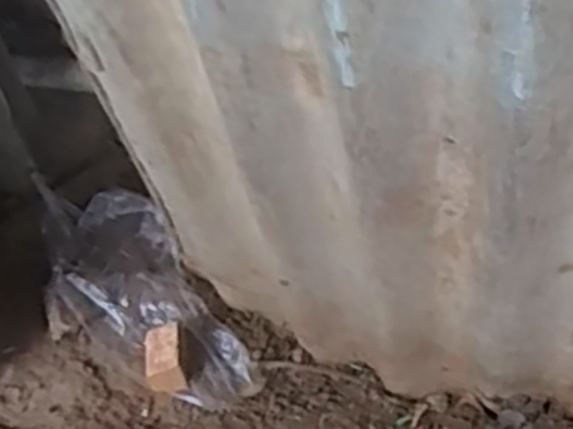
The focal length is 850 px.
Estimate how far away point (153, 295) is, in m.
0.675
